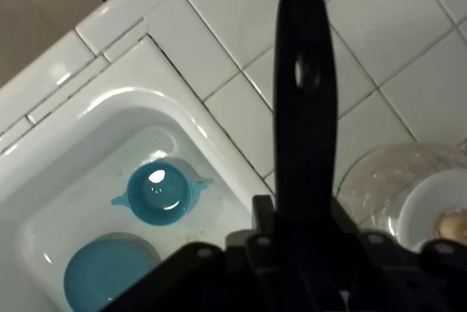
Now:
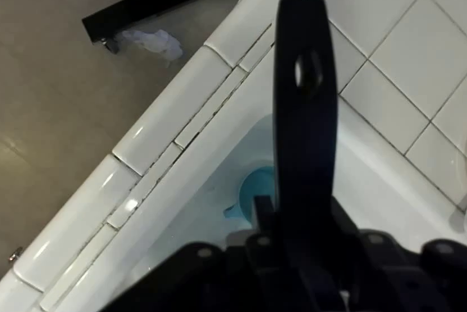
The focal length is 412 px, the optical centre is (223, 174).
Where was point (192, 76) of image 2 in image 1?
[54, 57]
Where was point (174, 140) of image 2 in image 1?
[27, 115]
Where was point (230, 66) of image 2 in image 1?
[94, 53]
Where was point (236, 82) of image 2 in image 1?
[97, 70]
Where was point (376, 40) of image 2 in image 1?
[254, 52]
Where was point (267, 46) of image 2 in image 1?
[135, 40]
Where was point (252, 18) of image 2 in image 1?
[121, 12]
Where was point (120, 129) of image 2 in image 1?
hidden
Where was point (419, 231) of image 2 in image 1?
hidden
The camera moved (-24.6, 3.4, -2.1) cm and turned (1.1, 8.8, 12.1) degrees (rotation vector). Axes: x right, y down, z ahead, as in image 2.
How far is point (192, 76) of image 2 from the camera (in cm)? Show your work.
In image 1: (54, 57)
Lens distortion: small
With the camera's turn undone = (54, 57) rotated by (-1.1, -8.8, -12.1) degrees = (-47, 104)
Disparity in x = -47 - 192 = -239 px
Pixels from centre = -47 - 223 = -270 px
Depth = (focal length * move right - pixels from centre * move ahead) / disparity = (412 * (-24.6) - (-270) * (-2.1)) / (-239) = (-10135.2 - 567) / (-239) = -10702.2 / (-239) = 44.8 cm
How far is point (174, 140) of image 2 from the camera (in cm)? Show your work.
In image 1: (27, 115)
Lens distortion: small
With the camera's turn undone = (27, 115) rotated by (-1.1, -8.8, -12.1) degrees = (-65, 171)
Disparity in x = -65 - 174 = -239 px
Pixels from centre = -65 - 223 = -288 px
Depth = (focal length * move right - pixels from centre * move ahead) / disparity = (412 * (-24.6) - (-288) * (-2.1)) / (-239) = (-10135.2 - 604.8) / (-239) = -10740 / (-239) = 44.9 cm
